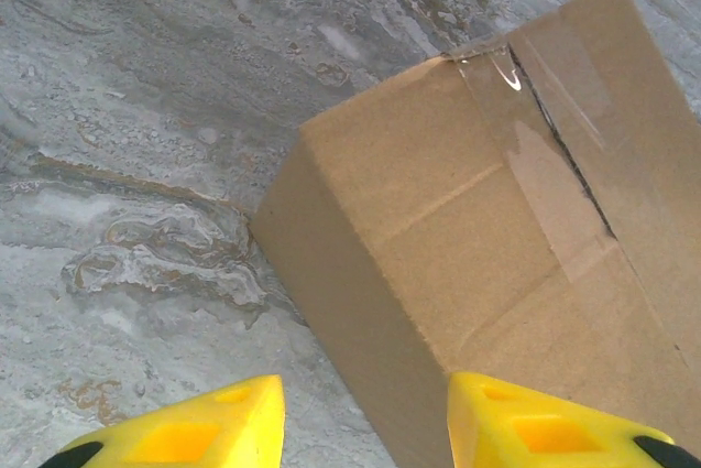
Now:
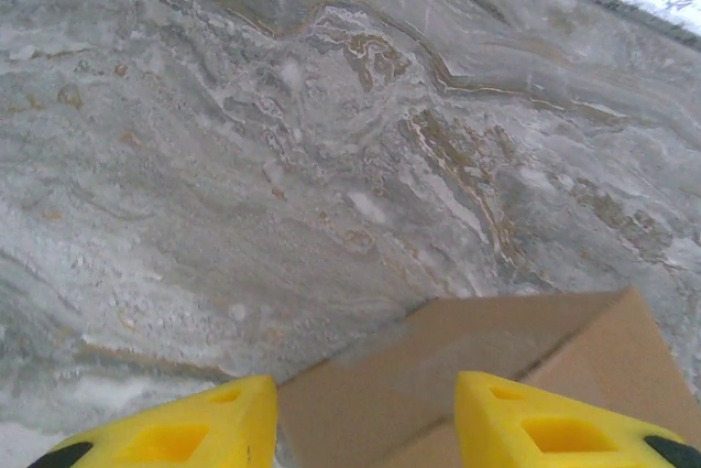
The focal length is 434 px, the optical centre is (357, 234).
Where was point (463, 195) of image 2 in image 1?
[438, 39]
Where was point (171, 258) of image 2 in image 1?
[132, 76]
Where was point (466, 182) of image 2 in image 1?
[440, 26]
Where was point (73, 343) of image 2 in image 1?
[29, 155]
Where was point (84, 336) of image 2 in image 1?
[41, 149]
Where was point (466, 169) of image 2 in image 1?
[439, 14]
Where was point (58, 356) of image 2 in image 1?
[14, 167]
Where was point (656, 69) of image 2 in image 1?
out of view
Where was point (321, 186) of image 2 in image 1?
[291, 17]
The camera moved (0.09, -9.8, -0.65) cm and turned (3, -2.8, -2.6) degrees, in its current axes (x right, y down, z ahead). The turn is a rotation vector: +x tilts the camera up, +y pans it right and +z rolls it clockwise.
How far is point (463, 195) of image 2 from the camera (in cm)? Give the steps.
In image 1: (438, 39)
Lens distortion: small
Without the rotation = (438, 39) rotated by (-3, 2.8, 2.6) degrees = (466, 68)
Shift in y = 68 - 195 = -127 px
Pixels from centre = 68 - 234 = -166 px
Depth = (focal length * move down - pixels from centre * move ahead) / shift = (434 * (-9.8) - (-166) * (-0.65)) / (-127) = (-4253.2 - 107.9) / (-127) = -4361.1 / (-127) = 34.3 cm
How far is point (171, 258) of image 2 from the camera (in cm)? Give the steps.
In image 1: (132, 76)
Lens distortion: small
Without the rotation = (132, 76) rotated by (-3, 2.8, 2.6) degrees = (168, 95)
Shift in y = 95 - 258 = -163 px
Pixels from centre = 95 - 234 = -139 px
Depth = (focal length * move down - pixels from centre * move ahead) / shift = (434 * (-9.8) - (-139) * (-0.65)) / (-163) = (-4253.2 - 90.35) / (-163) = -4343.55 / (-163) = 26.6 cm
